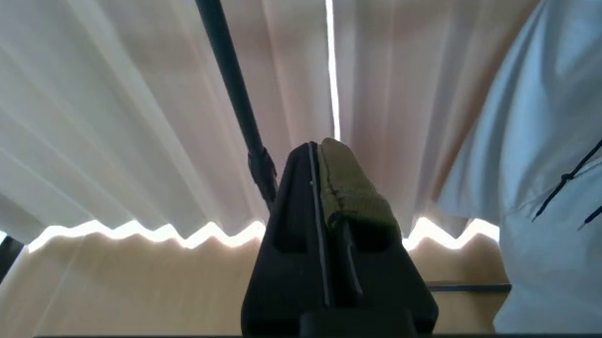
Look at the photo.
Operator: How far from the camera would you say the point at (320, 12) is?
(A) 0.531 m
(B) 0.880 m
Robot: A
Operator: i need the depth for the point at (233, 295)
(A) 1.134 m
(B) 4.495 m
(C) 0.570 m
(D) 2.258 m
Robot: A
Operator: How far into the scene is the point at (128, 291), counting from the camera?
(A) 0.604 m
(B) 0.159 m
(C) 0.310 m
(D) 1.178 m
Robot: D
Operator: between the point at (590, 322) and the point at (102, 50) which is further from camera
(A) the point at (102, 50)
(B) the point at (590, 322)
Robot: A
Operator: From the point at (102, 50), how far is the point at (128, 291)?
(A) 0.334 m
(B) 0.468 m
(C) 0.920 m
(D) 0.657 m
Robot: C
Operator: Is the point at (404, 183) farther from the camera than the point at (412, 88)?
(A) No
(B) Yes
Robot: B
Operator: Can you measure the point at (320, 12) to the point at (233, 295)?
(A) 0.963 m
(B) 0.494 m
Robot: A
